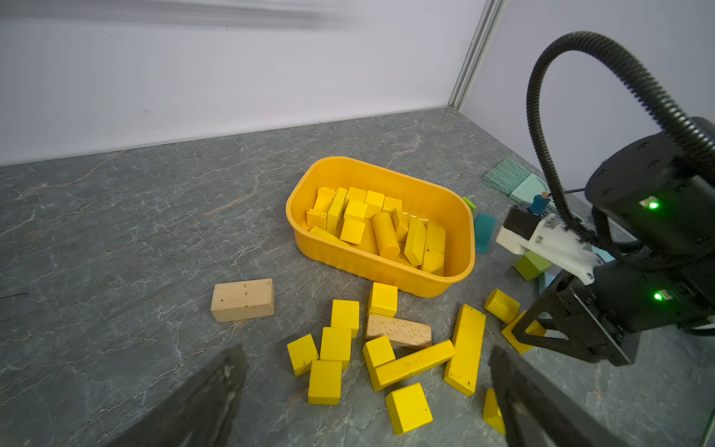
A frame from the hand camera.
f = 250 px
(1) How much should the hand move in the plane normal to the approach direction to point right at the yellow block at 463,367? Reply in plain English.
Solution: Shift 11.0 cm right and 16.6 cm down.
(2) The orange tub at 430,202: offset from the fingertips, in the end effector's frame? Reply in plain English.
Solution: Move 11.3 cm right, 7.0 cm down and 30.9 cm forward.
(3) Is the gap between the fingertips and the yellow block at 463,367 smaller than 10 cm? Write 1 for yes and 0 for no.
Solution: 0
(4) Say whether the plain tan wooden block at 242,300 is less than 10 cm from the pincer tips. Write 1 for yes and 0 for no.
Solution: 0
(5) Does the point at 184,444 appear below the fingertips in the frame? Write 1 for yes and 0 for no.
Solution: 1.
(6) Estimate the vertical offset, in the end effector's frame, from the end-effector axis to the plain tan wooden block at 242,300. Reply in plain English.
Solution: The gripper should go 10.4 cm down.
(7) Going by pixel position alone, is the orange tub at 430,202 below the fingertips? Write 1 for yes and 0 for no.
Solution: 0.
